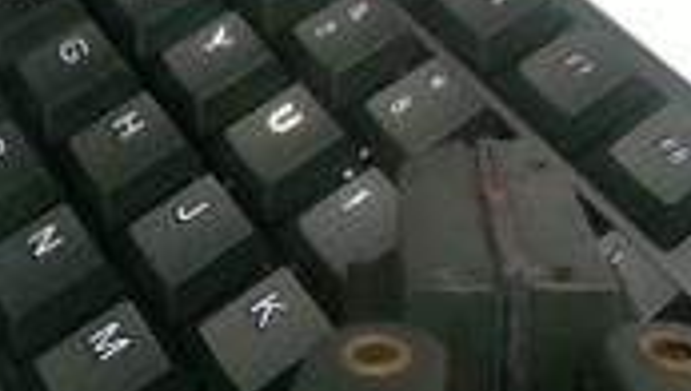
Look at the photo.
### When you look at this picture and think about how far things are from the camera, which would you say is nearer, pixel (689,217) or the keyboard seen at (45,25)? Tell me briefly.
Of pixel (689,217) and the keyboard seen at (45,25), nearest the camera position is pixel (689,217).

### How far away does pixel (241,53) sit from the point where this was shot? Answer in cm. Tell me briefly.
Measured from the camera, pixel (241,53) is 13.6 cm away.

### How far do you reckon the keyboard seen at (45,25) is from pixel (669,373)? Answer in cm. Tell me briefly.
Taking depth into account, the keyboard seen at (45,25) and pixel (669,373) are 11.5 cm apart.

